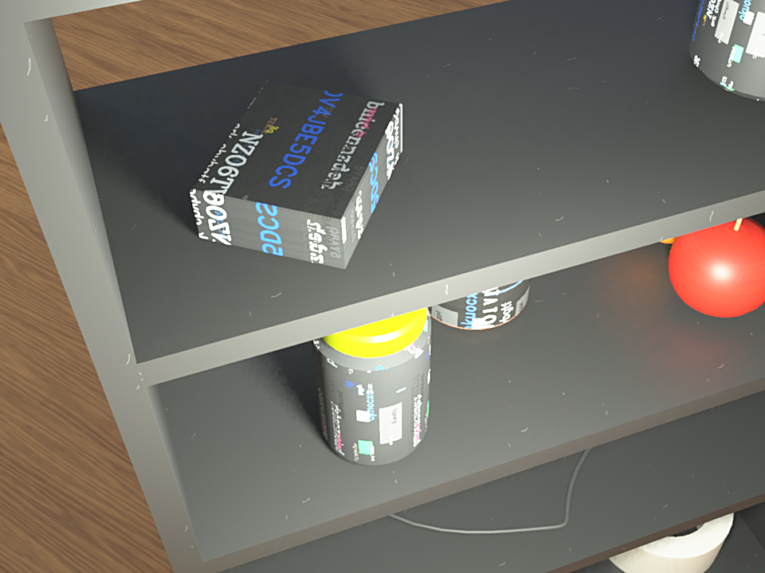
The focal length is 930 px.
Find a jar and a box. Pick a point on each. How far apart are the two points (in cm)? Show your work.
Jar: at (375, 387), depth ≈ 45.8 cm
Box: at (300, 173), depth ≈ 39.2 cm
Difference in the image plane ≈ 10.2 cm
Depth difference = 45.8 - 39.2 = 6.6 cm
Distance = √(difference in the image plane² + depth difference²) = √(10.2² + 6.6²) = 12.1 cm
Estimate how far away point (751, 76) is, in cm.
45.7
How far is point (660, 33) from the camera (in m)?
0.515
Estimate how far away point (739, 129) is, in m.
0.454
